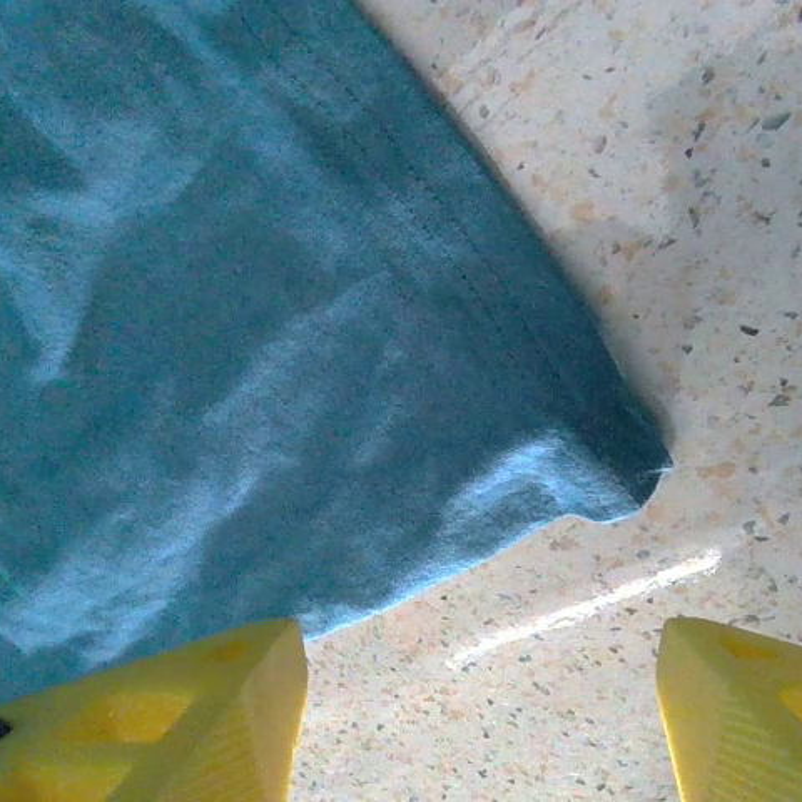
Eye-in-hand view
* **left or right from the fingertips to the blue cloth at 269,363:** Left.
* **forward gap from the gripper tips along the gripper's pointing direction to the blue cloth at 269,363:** 3.3 in.
